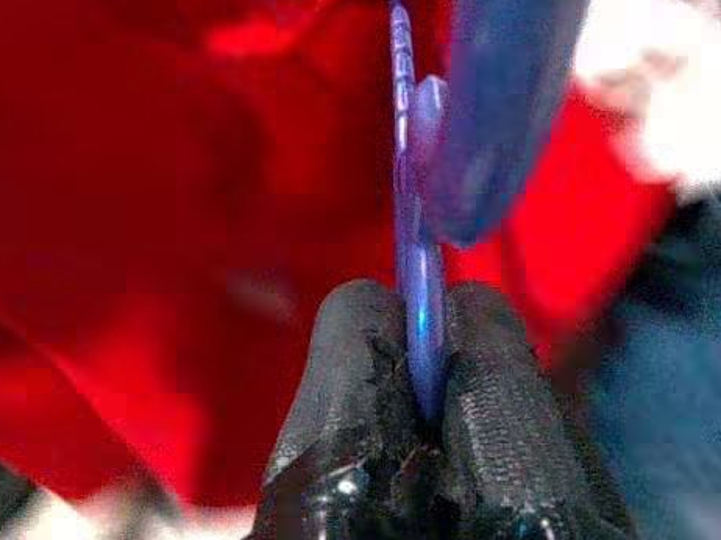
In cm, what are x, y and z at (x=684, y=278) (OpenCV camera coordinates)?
(10.0, 0.3, 19.0)

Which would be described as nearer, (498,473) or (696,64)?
(498,473)

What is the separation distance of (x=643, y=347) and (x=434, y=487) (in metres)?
0.140

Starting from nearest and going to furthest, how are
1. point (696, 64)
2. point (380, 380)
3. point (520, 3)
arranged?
1. point (520, 3)
2. point (380, 380)
3. point (696, 64)

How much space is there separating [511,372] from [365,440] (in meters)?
0.018

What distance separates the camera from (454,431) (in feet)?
0.210

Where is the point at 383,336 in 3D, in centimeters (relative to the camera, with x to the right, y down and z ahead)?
(0.3, 0.8, 7.5)

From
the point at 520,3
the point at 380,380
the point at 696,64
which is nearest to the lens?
the point at 520,3

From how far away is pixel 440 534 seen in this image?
65 mm

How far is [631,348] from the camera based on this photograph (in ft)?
0.604

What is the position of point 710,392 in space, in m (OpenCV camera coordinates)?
(0.093, 0.033, 0.164)

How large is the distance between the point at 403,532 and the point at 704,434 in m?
0.129

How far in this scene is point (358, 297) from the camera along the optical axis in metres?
0.081

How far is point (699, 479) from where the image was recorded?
15.2cm

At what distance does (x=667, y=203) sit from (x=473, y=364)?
0.463ft

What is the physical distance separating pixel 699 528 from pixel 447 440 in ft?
0.414

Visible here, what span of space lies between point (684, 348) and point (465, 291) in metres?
0.125

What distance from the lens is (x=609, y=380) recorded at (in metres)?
0.182

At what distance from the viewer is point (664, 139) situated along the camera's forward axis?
0.185 meters

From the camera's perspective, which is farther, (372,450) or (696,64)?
(696,64)

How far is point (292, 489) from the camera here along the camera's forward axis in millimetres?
61

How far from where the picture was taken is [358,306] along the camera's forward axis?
0.259 feet
